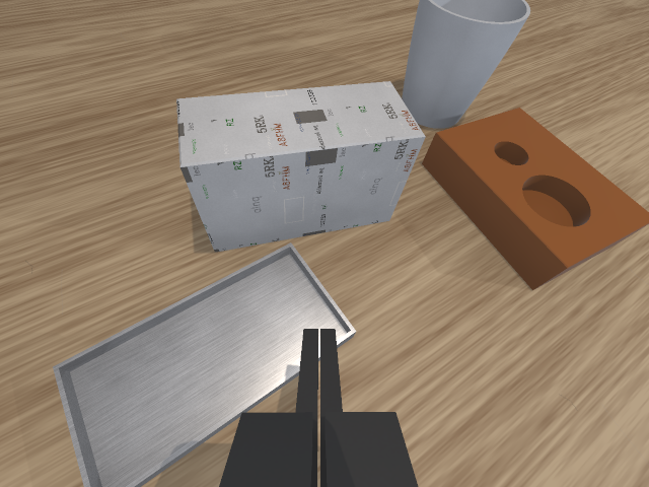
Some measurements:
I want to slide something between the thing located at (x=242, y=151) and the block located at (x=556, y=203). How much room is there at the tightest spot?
Approx. 0.04m.
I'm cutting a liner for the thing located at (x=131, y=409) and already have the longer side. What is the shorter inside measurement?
Approx. 0.06m.
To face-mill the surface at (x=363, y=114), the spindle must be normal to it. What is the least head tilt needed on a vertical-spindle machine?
Approx. 0°.
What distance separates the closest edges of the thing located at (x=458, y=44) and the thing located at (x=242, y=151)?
Approx. 0.07m.
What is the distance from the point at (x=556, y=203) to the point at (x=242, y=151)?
Approx. 0.20m.
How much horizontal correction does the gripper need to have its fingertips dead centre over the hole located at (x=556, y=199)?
Approx. 0.17m.
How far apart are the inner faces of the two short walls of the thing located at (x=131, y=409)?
Approx. 0.12m.
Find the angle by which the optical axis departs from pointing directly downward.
Approx. 33°.
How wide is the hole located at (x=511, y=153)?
Approx. 0.02m.
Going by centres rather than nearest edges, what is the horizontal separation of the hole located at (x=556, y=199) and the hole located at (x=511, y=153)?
Approx. 0.04m.
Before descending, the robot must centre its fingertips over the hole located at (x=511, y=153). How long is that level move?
Approx. 0.18m.
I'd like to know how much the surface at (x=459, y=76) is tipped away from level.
Approx. 83°.
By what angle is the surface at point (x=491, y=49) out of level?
Approx. 85°.
